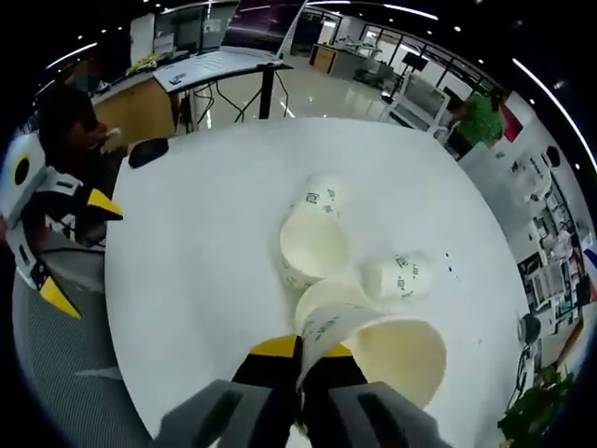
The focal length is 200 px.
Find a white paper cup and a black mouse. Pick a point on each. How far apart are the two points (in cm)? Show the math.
White paper cup: pixel (313, 242), depth ≈ 19.0 cm
Black mouse: pixel (154, 148), depth ≈ 29.9 cm
Offset across the image ≈ 37.5 cm
Depth offset = 29.9 − 19.0 = 10.9 cm
Straight-line distance = √(offset across the image² + depth offset²) = √(37.5² + 10.9²) = 39.1 cm
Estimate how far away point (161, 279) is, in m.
0.212
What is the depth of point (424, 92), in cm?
102.3
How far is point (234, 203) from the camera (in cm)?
29.1
